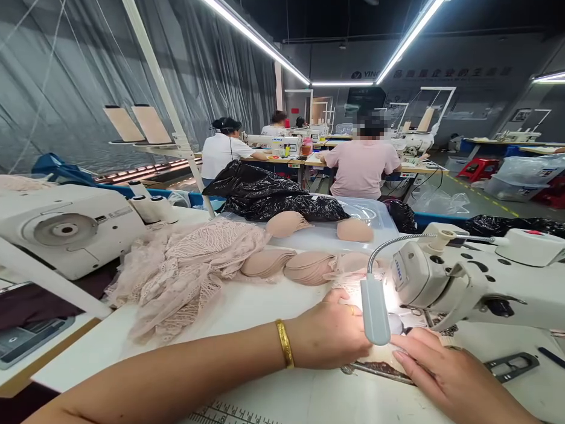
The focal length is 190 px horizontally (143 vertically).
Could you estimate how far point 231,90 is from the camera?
11.016ft

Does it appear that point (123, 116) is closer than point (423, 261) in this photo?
No

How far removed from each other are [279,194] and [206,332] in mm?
448

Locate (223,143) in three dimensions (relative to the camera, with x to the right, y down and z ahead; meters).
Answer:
(-0.410, -0.644, 1.381)

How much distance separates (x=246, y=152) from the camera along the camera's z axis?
143.1 centimetres

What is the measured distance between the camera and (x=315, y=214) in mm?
554

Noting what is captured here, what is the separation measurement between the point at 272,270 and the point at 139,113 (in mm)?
562

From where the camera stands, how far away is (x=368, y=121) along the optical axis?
15.138 feet

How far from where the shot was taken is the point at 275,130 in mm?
2259

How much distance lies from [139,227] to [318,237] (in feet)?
1.488

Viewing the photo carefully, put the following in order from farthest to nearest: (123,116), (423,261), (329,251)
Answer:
(123,116), (329,251), (423,261)

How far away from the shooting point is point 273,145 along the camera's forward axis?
1.648 meters

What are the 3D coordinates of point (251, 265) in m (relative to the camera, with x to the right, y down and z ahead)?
(-0.065, 0.152, 0.406)

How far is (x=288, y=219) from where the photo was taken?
51.9cm

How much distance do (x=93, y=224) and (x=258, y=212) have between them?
34.1cm

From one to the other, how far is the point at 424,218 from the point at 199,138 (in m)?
3.528

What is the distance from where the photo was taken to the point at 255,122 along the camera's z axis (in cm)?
423.3

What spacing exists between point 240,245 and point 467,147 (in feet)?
16.030

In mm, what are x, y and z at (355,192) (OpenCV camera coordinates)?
(500, -180, 1236)

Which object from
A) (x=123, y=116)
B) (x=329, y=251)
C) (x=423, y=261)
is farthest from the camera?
(x=123, y=116)

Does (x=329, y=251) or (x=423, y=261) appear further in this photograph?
(x=329, y=251)

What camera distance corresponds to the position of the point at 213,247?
440 mm
